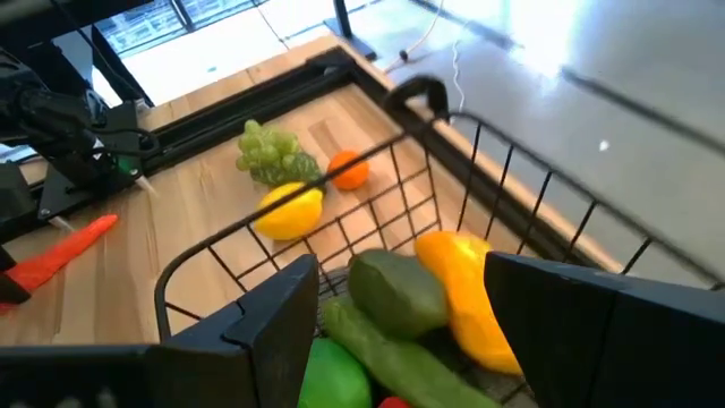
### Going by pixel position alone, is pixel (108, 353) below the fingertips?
yes

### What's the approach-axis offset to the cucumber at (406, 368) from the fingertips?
8.6 cm

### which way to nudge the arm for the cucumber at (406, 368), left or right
right

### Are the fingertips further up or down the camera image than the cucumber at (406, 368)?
up

